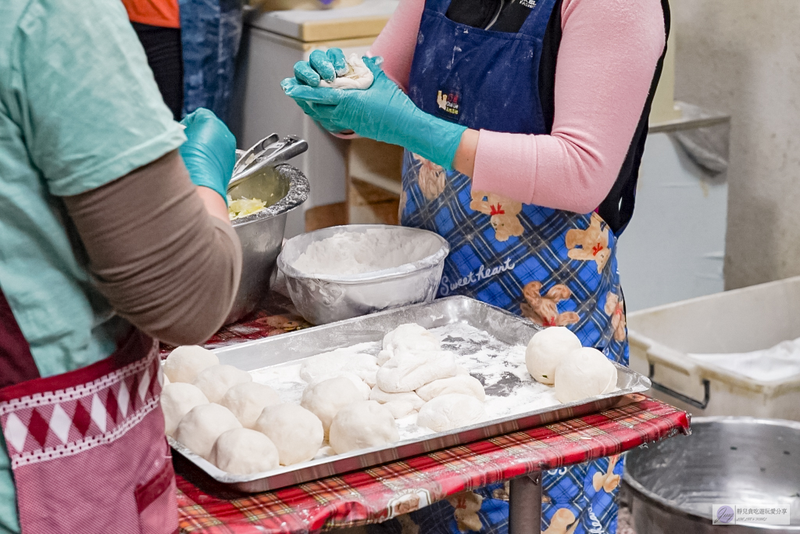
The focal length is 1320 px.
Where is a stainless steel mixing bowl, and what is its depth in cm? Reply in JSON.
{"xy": [359, 287], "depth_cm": 169.4}
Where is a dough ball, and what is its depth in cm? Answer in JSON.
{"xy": [414, 370], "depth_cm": 154.3}
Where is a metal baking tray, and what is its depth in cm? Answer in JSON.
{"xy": [376, 332], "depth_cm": 170.3}
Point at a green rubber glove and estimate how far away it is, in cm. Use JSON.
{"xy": [380, 115], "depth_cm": 170.3}
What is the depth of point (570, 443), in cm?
140.7
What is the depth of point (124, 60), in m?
1.144
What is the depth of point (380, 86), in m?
1.706
